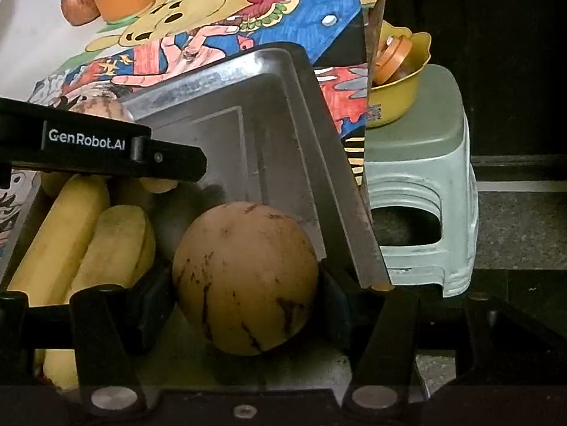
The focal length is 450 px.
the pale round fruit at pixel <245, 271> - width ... 4 cm
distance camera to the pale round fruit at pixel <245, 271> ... 12 cm
